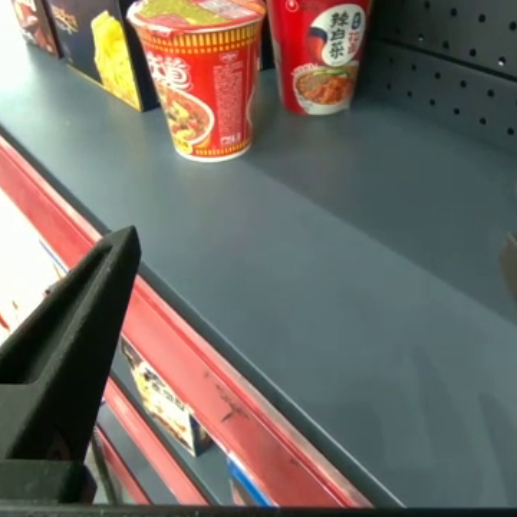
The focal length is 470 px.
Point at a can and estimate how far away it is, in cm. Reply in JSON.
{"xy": [318, 28], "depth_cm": 40.6}
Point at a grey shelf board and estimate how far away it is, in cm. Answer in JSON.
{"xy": [322, 241], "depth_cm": 32.8}
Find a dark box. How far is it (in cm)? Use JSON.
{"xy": [98, 38], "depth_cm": 44.3}
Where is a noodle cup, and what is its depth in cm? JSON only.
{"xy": [197, 35], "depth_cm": 32.4}
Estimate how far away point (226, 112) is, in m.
0.38
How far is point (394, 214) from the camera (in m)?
0.34
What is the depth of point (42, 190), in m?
0.39
